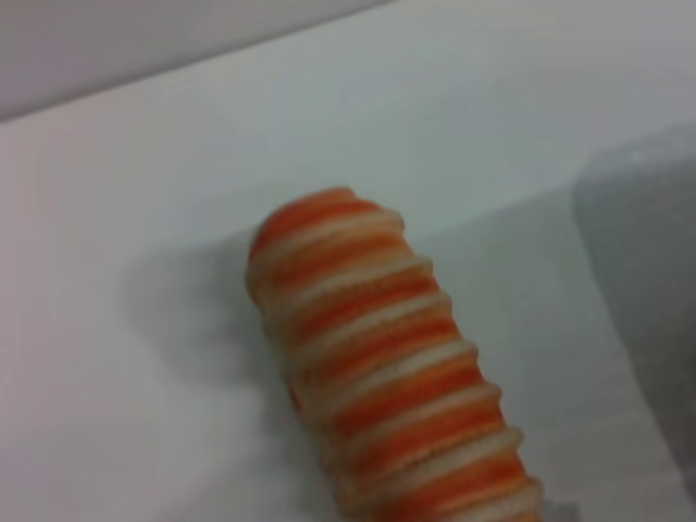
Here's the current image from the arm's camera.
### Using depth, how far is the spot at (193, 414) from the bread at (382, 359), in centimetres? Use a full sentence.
The estimated distance from the bread at (382, 359) to the spot at (193, 414) is 8 cm.

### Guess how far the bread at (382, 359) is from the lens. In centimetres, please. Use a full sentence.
The z-distance from the camera to the bread at (382, 359) is 20 cm.

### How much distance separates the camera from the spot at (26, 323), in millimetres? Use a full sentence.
In this image, the depth of the spot at (26, 323) is roughly 245 mm.

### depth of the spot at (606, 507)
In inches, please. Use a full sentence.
From the lens, the spot at (606, 507) is about 9 in away.

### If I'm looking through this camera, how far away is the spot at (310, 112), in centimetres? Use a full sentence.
From the viewpoint of this photo, the spot at (310, 112) is 29 cm away.

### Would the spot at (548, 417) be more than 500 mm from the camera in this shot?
Nope

